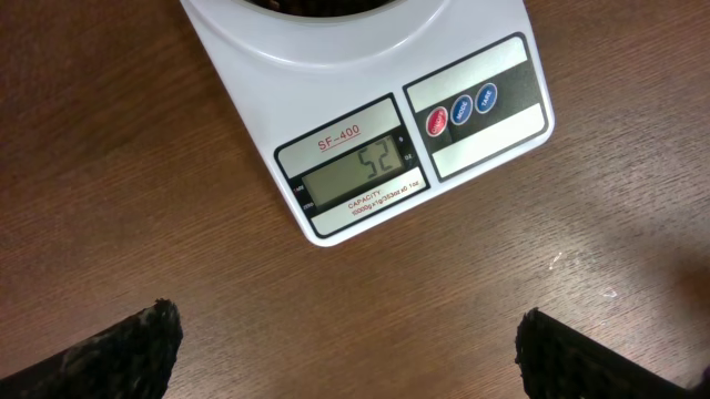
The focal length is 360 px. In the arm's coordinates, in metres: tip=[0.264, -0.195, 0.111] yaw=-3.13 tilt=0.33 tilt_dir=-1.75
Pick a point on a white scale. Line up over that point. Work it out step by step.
White scale: at (391, 98)
Going straight down, the gripper lands at: (341, 237)
Error right in the picture ~ 0.025 m
Error up in the picture ~ 0.074 m
Picture right, in the arm's axes = (cos(yaw), sin(yaw)) = (cos(-3.13), sin(-3.13)) = (-1.000, -0.012)
Picture up, in the arm's axes = (-sin(yaw), cos(yaw)) = (0.012, -1.000)
Move = error right * picture right + error up * picture up = 0.025 * (-1.000, -0.012) + 0.074 * (0.012, -1.000) = (-0.024, -0.074) m
Target = tip + move = (0.264, -0.195) + (-0.024, -0.074) = (0.240, -0.269) m
Length of the move = sqrt((-0.024)**2 + (-0.074)**2) = 0.078 m
Lined up to begin with (within 0.02 m)? 0.078 >= 0.02, so no
